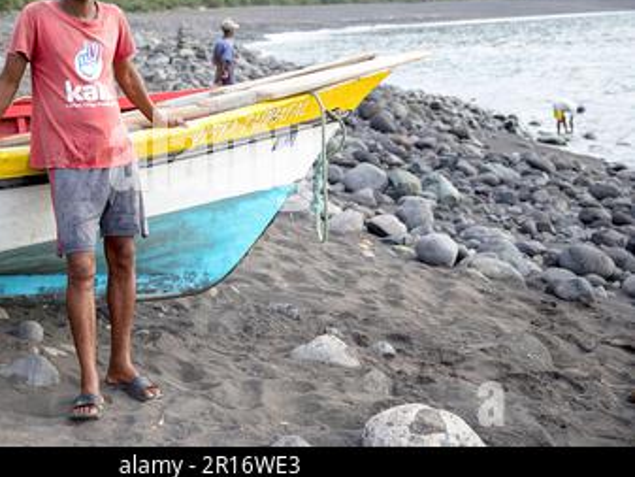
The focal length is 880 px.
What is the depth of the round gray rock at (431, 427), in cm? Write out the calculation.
Edges: (361, 439), (483, 440)
Real span ≈ 38.1 cm
Span in the image = √((483 - 361)² + (440 - 439)²) = 122 px
Depth = focal length × real span / span in the image = 880 × 38.1 / 122 = 274.8 cm
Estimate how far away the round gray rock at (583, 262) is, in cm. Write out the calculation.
Edges: (557, 256), (614, 262)
Real span ≈ 35.5 cm
Span in the image = √((614 - 557)² + (262 - 256)²) = 57 px
Depth = focal length × real span / span in the image = 880 × 35.5 / 57 = 548.1 cm
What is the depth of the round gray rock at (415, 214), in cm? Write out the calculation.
Edges: (396, 214), (433, 214)
Real span ≈ 26.8 cm
Span in the image = 433 - 396 = 37 px
Depth = focal length × real span / span in the image = 880 × 26.8 / 37 = 637.4 cm
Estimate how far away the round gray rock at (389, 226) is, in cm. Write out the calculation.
Edges: (366, 222), (407, 229)
Real span ≈ 26.9 cm
Span in the image = √((407 - 366)² + (229 - 222)²) = 42 px
Depth = focal length × real span / span in the image = 880 × 26.9 / 42 = 563.6 cm
